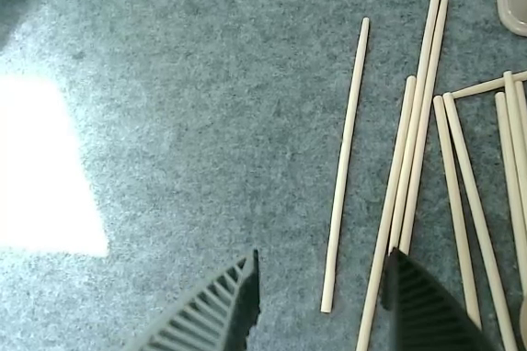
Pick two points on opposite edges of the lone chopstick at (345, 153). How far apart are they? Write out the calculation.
Actual span ≈ 19.3 cm
Edges: (325, 313), (363, 18)
Span in pixels = √((363 − 325)² + (313 − 18)²) = 297 px
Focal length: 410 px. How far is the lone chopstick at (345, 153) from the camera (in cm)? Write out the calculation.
Depth = focal length × actual span ÷ span in pixels = 410 × 19.3 ÷ 297 = 26.6 cm
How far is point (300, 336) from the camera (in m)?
0.234
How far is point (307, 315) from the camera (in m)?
0.237
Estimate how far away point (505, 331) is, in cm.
21.5
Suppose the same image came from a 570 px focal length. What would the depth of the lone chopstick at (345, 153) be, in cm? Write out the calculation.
Depth = focal length × actual span ÷ span in pixels = 570 × 19.3 ÷ 297 = 37.0 cm
